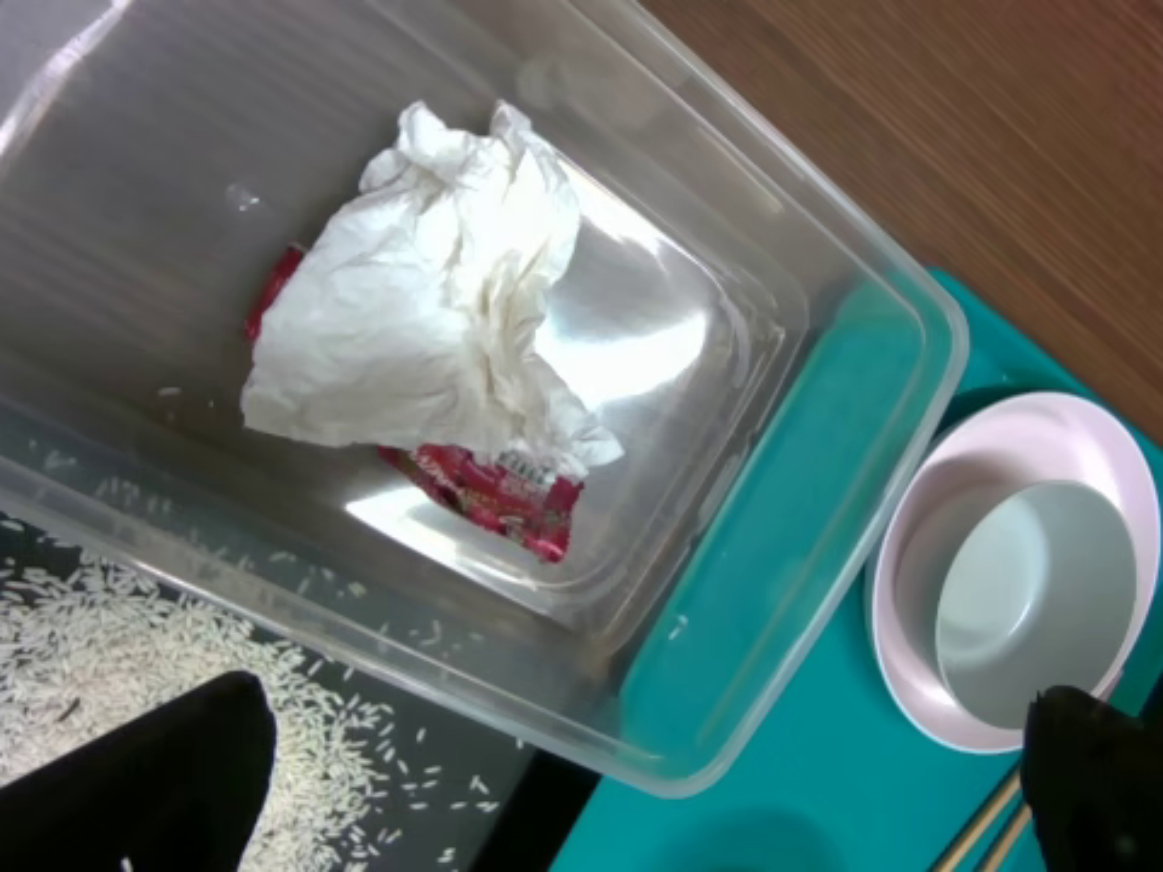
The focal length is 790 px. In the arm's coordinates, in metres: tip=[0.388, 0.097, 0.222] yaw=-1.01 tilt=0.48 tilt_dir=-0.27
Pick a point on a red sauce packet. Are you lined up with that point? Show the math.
Red sauce packet: pixel (507, 495)
Where the gripper would land: (451, 463)
Offset right in the picture ≈ 0.019 m
Offset up in the picture ≈ -0.013 m
Picture right, in the arm's axes = (cos(yaw), sin(yaw)) = (cos(-1.01), sin(-1.01)) = (0.532, -0.847)
Picture up, in the arm's axes = (-sin(yaw), cos(yaw)) = (0.847, 0.532)
Move = offset right · picture right + offset up · picture up = 0.019 · (0.532, -0.847) + (-0.013) · (0.847, 0.532) = (-0.001, -0.023) m
Goal = tip + move = (0.388, 0.097) + (-0.001, -0.023) = (0.387, 0.074) m
Distance to move = √((-0.001)² + (-0.023)²) = 0.023 m
Lined up (within 0.02 m)? 0.023 ≥ 0.02, so no
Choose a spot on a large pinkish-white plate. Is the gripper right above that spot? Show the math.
Large pinkish-white plate: pixel (1045, 437)
Where the gripper would land: (451, 463)
Offset right in the picture ≈ 0.296 m
Offset up in the picture ≈ -0.006 m, ignoring height (the point only appears above the landing spot because of the viewpoint)
Picture right, in the arm's axes = (cos(yaw), sin(yaw)) = (cos(-1.01), sin(-1.01)) = (0.532, -0.847)
Picture up, in the arm's axes = (-sin(yaw), cos(yaw)) = (0.847, 0.532)
Move = offset right · picture right + offset up · picture up = 0.296 · (0.532, -0.847) + (-0.006) · (0.847, 0.532) = (0.152, -0.254) m
Goal = tip + move = (0.388, 0.097) + (0.152, -0.254) = (0.540, -0.157) m
Distance to move = √(0.152² + (-0.254)²) = 0.296 m
Lined up (within 0.02 m)? 0.296 ≥ 0.02, so no
